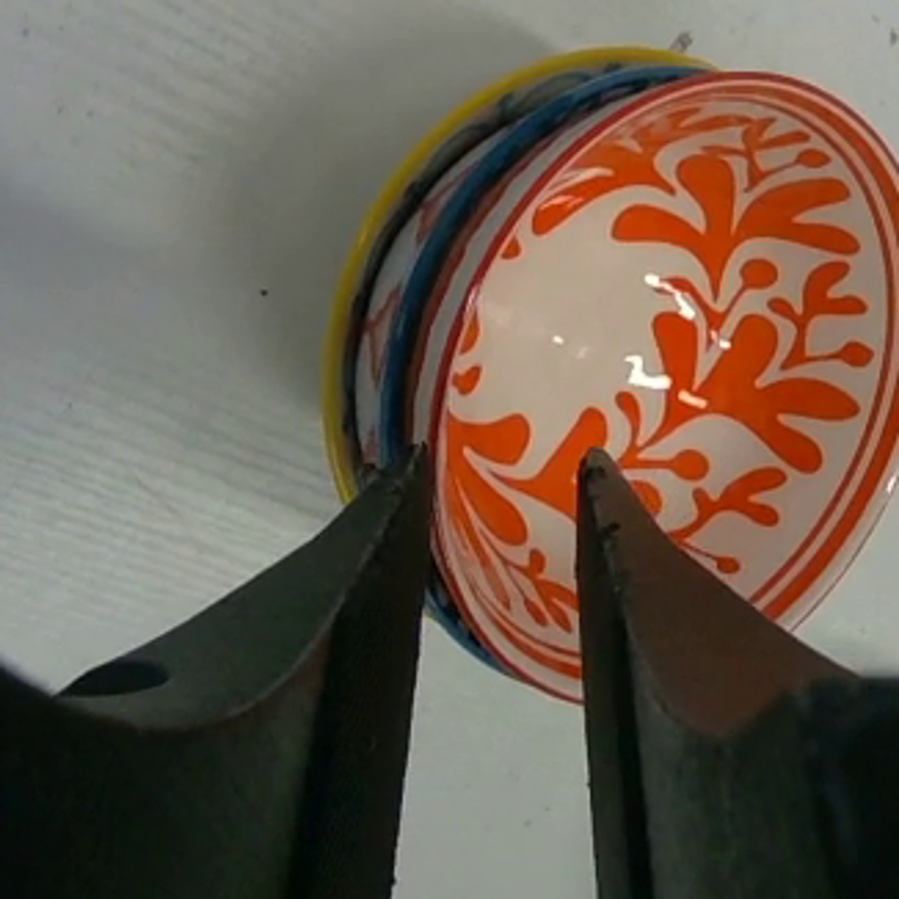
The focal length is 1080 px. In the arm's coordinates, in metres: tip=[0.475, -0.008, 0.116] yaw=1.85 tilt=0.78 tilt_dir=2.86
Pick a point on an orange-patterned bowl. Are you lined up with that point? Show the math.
Orange-patterned bowl: at (696, 301)
Where the gripper would land if lowered straight down: (293, 369)
Gap right in the image: about 0.075 m
Gap up in the image: about 0.016 m
Image right, in the arm's axes = (cos(yaw), sin(yaw)) = (cos(1.85), sin(1.85)) = (-0.276, 0.961)
Image up, in the arm's axes = (-sin(yaw), cos(yaw)) = (-0.961, -0.276)
Move = gap right * image right + gap up * image up = 0.075 * (-0.276, 0.961) + 0.016 * (-0.961, -0.276) = (-0.036, 0.068) m
Target = tip + move = (0.475, -0.008) + (-0.036, 0.068) = (0.439, 0.060) m
Length of the move = sqrt((-0.036)^2 + 0.068^2) = 0.077 m
Lined up (within 0.02 m)? 0.077 >= 0.02, so no
